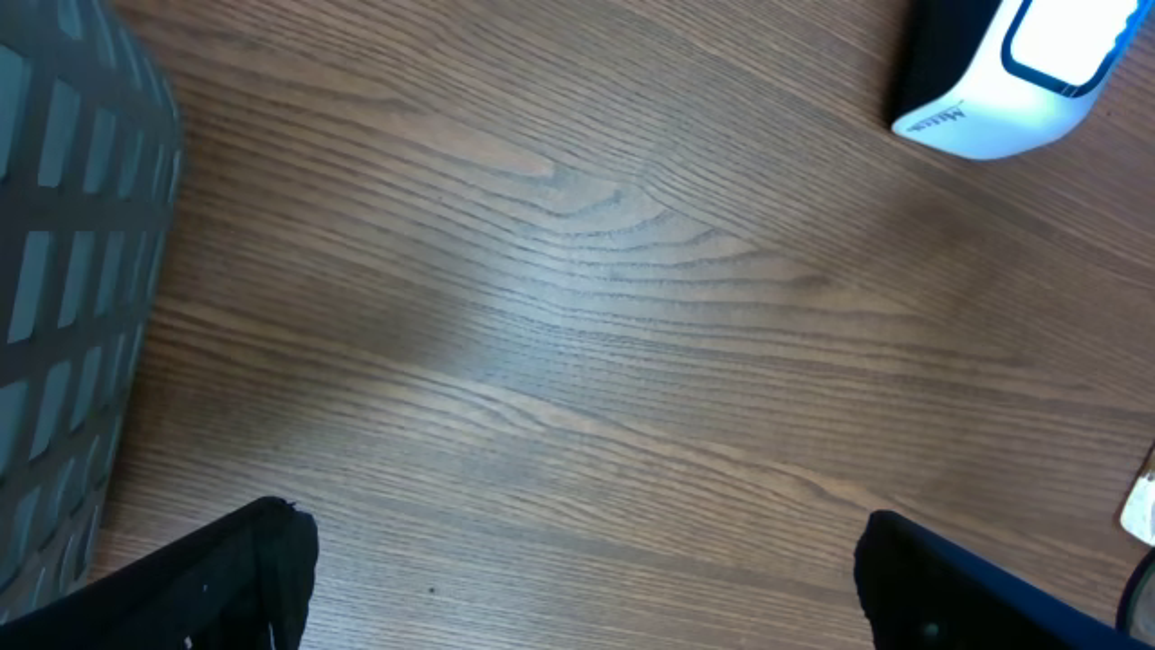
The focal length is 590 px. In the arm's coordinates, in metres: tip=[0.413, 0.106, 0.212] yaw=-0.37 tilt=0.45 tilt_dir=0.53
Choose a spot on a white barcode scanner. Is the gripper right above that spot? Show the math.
White barcode scanner: at (1013, 60)
Where the gripper would land: (457, 347)
Offset right in the picture ≈ 0.277 m
Offset up in the picture ≈ 0.149 m
Picture right, in the arm's axes = (cos(yaw), sin(yaw)) = (cos(-0.37), sin(-0.37)) = (0.932, -0.362)
Picture up, in the arm's axes = (-sin(yaw), cos(yaw)) = (0.362, 0.932)
Move = offset right * picture right + offset up * picture up = 0.277 * (0.932, -0.362) + 0.149 * (0.362, 0.932) = (0.312, 0.039) m
Goal = tip + move = (0.413, 0.106) + (0.312, 0.039) = (0.725, 0.145) m
Length of the move = sqrt(0.312^2 + 0.039^2) = 0.314 m
Lined up (within 0.02 m)? 0.314 >= 0.02, so no
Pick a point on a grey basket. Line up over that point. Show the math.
Grey basket: at (91, 215)
Where the gripper would land: (457, 347)
Offset right in the picture ≈ -0.111 m
Offset up in the picture ≈ 0.057 m
Picture right, in the arm's axes = (cos(yaw), sin(yaw)) = (cos(-0.37), sin(-0.37)) = (0.932, -0.362)
Picture up, in the arm's axes = (-sin(yaw), cos(yaw)) = (0.362, 0.932)
Move = offset right * picture right + offset up * picture up = -0.111 * (0.932, -0.362) + 0.057 * (0.362, 0.932) = (-0.083, 0.093) m
Goal = tip + move = (0.413, 0.106) + (-0.083, 0.093) = (0.330, 0.199) m
Length of the move = sqrt((-0.083)^2 + 0.093^2) = 0.125 m
Lined up before the move (within 0.02 m)? 0.125 >= 0.02, so no
